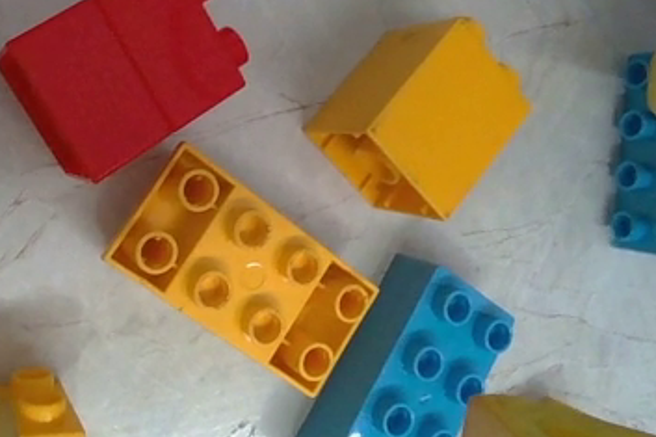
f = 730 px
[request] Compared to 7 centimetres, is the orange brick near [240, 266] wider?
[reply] Nope.
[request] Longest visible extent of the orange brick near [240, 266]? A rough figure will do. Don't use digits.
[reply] Six centimetres.
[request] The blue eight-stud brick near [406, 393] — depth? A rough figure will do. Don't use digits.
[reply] Nineteen centimetres.
